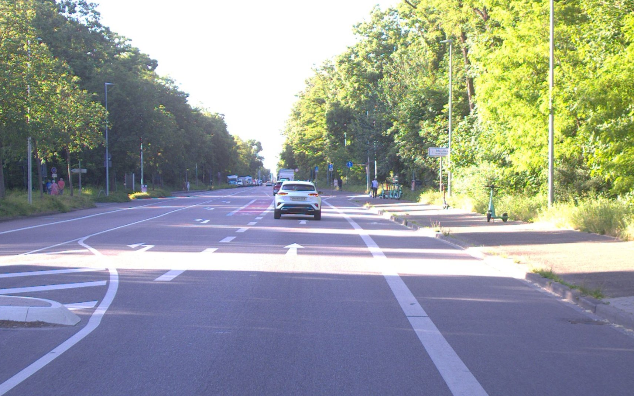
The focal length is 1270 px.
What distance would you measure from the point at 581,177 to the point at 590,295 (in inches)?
989

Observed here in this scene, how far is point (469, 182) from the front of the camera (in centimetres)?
6385

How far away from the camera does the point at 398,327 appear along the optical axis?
43.7 ft

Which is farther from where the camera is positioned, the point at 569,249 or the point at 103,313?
the point at 569,249

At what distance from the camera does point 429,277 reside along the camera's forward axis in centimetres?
1992

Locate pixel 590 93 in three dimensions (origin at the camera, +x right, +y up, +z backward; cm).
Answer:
(760, 287, -3504)

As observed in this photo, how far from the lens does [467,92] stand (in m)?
78.1

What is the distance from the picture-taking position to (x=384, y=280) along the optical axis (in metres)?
19.3

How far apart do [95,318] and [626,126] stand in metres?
23.7

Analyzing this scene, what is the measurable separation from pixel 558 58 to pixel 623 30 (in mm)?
6547

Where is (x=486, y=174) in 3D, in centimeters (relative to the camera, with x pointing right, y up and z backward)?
(801, 109, -5998)

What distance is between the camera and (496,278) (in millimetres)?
19969

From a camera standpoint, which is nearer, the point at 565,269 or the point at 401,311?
the point at 401,311

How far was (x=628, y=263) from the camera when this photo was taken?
21.0 metres

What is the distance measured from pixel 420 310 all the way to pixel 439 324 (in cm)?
147

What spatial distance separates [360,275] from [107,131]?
57492 mm

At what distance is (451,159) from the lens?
75079 millimetres

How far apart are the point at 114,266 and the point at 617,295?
8999mm

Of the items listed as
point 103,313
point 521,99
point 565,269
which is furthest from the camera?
point 521,99

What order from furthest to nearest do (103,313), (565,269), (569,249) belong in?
(569,249), (565,269), (103,313)

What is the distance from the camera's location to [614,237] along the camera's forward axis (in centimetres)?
2806

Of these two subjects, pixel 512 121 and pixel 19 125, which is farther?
pixel 19 125

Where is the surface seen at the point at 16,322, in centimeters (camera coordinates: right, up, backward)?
(-305, -126, -1286)
